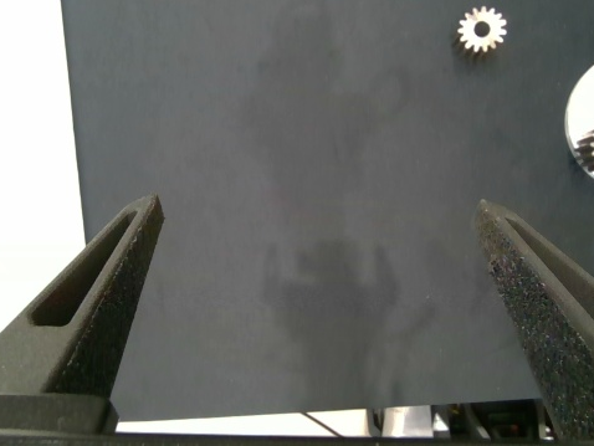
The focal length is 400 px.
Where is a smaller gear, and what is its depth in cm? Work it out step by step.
Location: (481, 30)
Opposite edges: (457, 30), (505, 30)
Size in the image = 505 - 457 = 48 px
True size ~ 4.2 cm
Depth = focal length * true size / size in the image = 400 * 4.2 / 48 = 35.0 cm
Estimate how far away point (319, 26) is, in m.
0.42
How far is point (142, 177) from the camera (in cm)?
43.6
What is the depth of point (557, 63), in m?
0.39
